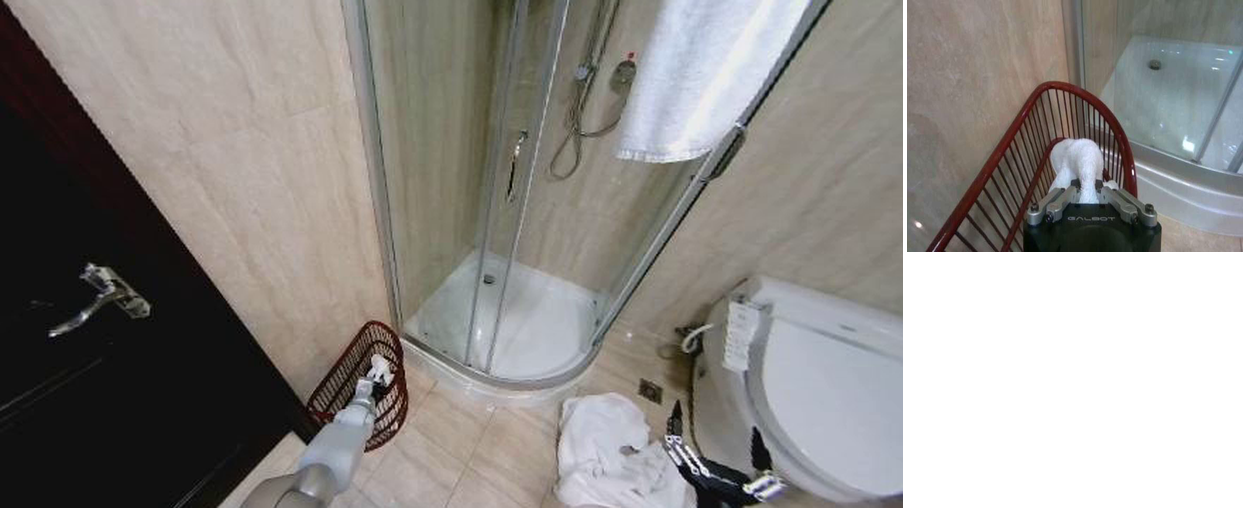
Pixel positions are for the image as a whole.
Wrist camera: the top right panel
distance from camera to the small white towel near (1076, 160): 8.1 inches
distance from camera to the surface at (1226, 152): 16.8 inches
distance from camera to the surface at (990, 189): 12.9 inches
